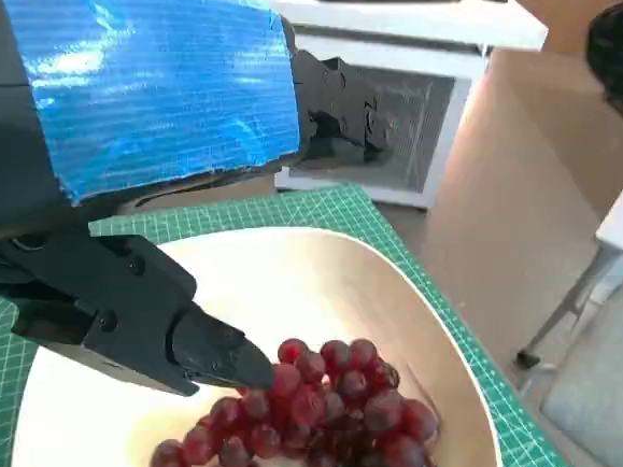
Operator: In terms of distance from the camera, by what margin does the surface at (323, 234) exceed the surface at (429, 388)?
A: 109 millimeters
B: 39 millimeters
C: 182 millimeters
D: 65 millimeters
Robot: D
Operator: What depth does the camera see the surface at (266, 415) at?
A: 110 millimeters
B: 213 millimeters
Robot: B
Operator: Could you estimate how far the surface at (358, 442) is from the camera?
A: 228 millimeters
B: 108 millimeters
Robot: A
